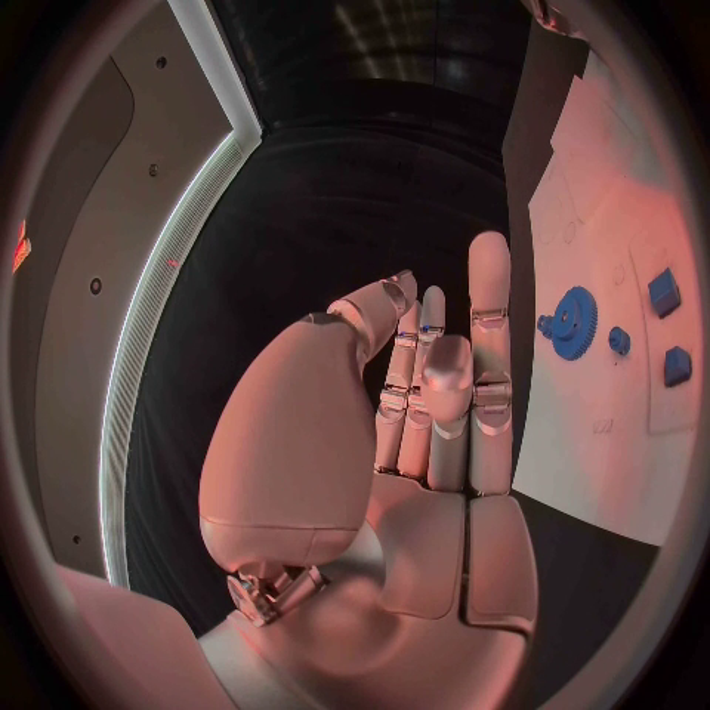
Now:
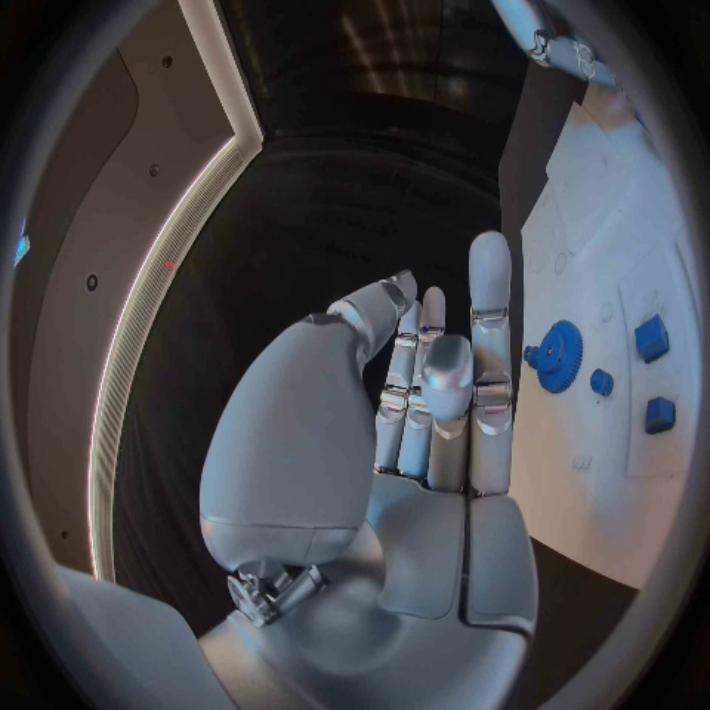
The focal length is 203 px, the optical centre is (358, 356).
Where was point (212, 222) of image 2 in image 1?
[214, 219]
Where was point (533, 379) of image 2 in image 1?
[548, 348]
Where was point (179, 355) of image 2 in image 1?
[186, 352]
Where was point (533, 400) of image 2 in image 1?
[549, 368]
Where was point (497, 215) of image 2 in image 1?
[503, 193]
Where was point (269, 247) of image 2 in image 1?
[273, 238]
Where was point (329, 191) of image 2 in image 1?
[331, 179]
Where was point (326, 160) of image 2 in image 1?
[326, 149]
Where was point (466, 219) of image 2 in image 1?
[471, 200]
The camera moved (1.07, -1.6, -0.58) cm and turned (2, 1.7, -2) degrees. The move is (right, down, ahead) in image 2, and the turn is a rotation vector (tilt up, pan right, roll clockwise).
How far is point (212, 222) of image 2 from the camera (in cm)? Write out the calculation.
In image 1: (214, 219)
Lens distortion: too large to triangulate
Estimated depth ≈ 114.1 cm
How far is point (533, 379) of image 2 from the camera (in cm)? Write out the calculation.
In image 1: (548, 348)
Lens distortion: too large to triangulate
Estimated depth ≈ 20.3 cm
